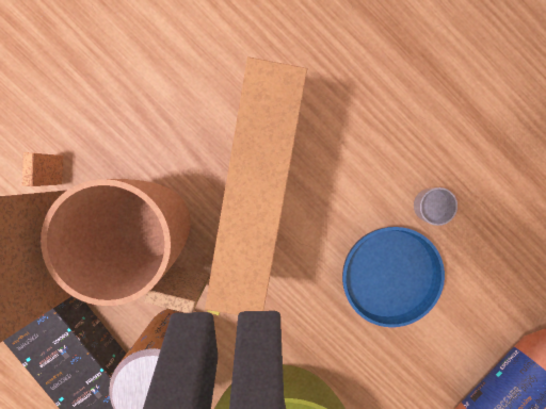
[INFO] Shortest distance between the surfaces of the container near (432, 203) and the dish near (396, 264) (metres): 0.014
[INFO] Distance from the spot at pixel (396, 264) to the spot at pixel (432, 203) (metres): 0.077
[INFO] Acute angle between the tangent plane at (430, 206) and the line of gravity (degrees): 90
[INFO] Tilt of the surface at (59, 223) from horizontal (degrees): 90
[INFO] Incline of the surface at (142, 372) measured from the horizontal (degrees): 0
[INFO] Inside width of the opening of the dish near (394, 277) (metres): 0.103
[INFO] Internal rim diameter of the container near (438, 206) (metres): 0.037
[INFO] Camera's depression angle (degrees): 85
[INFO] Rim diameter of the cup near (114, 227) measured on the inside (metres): 0.088
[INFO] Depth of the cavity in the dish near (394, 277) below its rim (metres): 0.015
